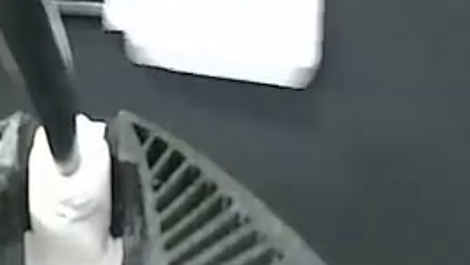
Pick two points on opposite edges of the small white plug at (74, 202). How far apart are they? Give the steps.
Actual span: about 1.3 cm
Opposite edges: (28, 209), (111, 197)
Apparent span = sqrt((111 - 28)^2 + (209 - 197)^2) = 84 px
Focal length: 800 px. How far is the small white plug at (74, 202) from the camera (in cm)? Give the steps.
Distance from the camera = focal length * actual span / apparent span = 800 * 1.3 / 84 = 12.4 cm
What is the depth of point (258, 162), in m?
0.232
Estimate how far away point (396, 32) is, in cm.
25.1
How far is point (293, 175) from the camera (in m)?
0.232
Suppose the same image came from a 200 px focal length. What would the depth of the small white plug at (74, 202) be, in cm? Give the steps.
Distance from the camera = focal length * actual span / apparent span = 200 * 1.3 / 84 = 3.1 cm
